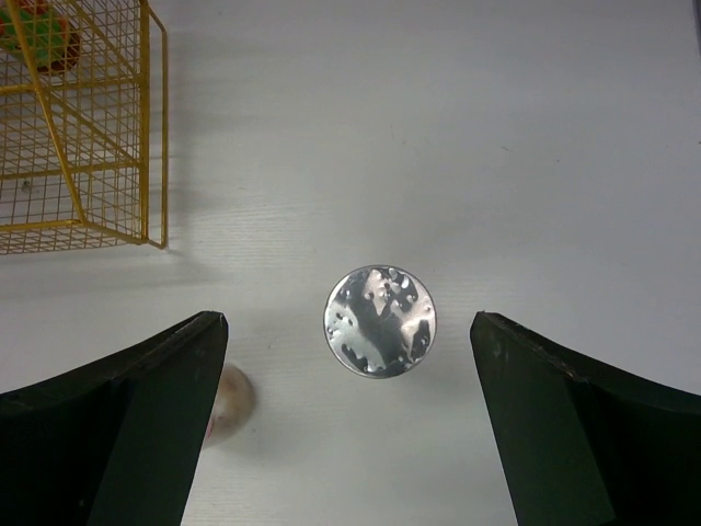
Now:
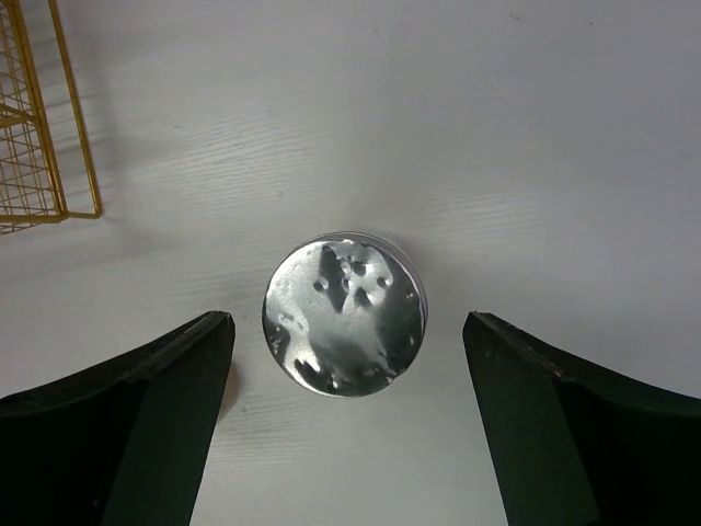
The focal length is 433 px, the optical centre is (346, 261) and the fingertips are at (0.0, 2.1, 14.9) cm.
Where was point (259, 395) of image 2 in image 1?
[269, 415]
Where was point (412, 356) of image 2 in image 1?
[423, 353]
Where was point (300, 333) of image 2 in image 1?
[350, 328]
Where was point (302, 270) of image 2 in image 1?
[356, 283]
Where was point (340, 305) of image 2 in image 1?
[380, 310]
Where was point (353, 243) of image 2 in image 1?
[392, 269]
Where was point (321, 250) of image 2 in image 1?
[370, 271]
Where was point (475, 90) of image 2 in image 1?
[475, 194]
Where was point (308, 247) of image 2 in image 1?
[359, 270]
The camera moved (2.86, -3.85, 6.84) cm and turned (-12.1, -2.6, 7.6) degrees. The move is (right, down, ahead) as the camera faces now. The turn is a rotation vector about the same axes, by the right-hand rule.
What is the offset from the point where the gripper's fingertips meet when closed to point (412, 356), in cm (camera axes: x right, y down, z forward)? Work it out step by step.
Same point in image 1: (423, 353)
Lens distortion: small
Corrected for the turn = (423, 353) rotated by (12.1, 2.6, -7.6) degrees = (447, 249)
Disparity in y = 249 - 356 = -107 px
Pixels from centre = 249 - 261 = -12 px
Depth = (focal length * move down - pixels from centre * move ahead) / disparity = (433 * (-3.85) - (-12) * 6.84) / (-107) = (-1667.05 - (-82.08)) / (-107) = -1584.97 / (-107) = 14.8 cm
Right of the camera = (x - centre x) * depth / focal length = (412 - 346) * 14.8 / 433 = 2.3 cm
Down from the camera = (y - centre y) * depth / focal length = (356 - 261) * 14.8 / 433 = 3.2 cm
Offset = (right, down, depth) - fingertips = (2.3, 3.2, 14.8) - (0.0, 2.1, 14.9) = (2.3, 1.1, -0.1) cm
Would the fingertips close on that exact spot? maybe
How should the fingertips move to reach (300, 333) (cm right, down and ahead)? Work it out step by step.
Same point in image 1: (350, 328)
Lens distortion: small
Corrected for the turn = (350, 328) rotated by (12.1, 2.6, -7.6) degrees = (372, 234)
Disparity in y = 234 - 333 = -99 px
Pixels from centre = 234 - 261 = -27 px
Depth = (focal length * move down - pixels from centre * move ahead) / disparity = (433 * (-3.85) - (-27) * 6.84) / (-99) = (-1667.05 - (-184.68)) / (-99) = -1482.37 / (-99) = 15.0 cm
Right of the camera = (x - centre x) * depth / focal length = (300 - 346) * 15.0 / 433 = -1.6 cm
Down from the camera = (y - centre y) * depth / focal length = (333 - 261) * 15.0 / 433 = 2.5 cm
Offset = (right, down, depth) - fingertips = (-1.6, 2.5, 15.0) - (0.0, 2.1, 14.9) = (-1.6, 0.4, 0.1) cm
Would the fingertips close on that exact spot? yes
